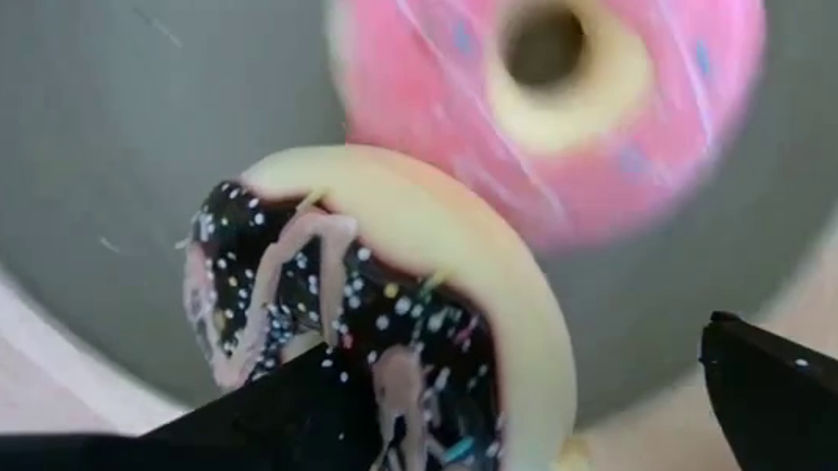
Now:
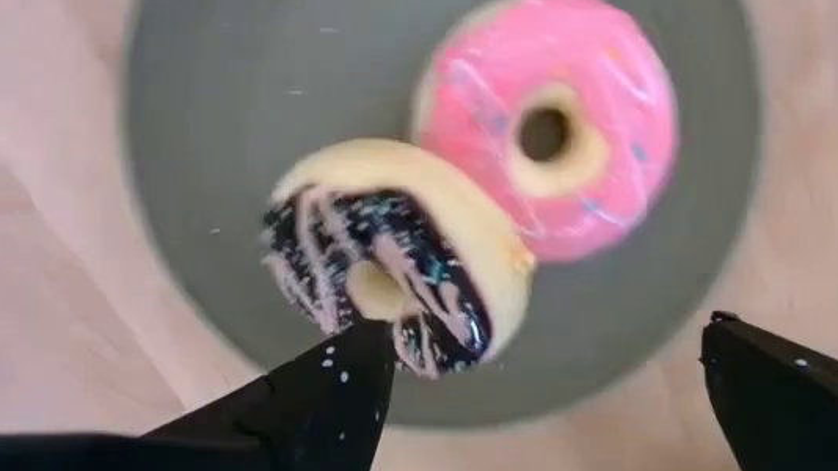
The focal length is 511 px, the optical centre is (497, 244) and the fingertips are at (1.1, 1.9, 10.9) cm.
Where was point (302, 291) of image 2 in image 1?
[213, 324]
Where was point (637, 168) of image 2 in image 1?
[700, 85]
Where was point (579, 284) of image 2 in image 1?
[618, 269]
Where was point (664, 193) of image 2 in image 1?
[745, 123]
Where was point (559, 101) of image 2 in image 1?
out of view
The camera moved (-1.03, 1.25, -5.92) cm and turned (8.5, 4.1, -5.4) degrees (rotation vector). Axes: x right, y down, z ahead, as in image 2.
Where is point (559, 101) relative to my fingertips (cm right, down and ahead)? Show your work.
Same point in image 1: out of view, so can't triangulate
Depth ~ 15.6 cm
Right of the camera = (x - centre x) * depth / focal length = (559 - 497) * 15.6 / 511 = 1.9 cm
Down from the camera = (y - centre y) * depth / focal length = (101 - 244) * 15.6 / 511 = -4.4 cm
Offset = (right, down, depth) - fingertips = (1.9, -4.4, 15.6) - (1.1, 1.9, 10.9) = (0.8, -6.3, 4.7) cm
Between the fingers? no
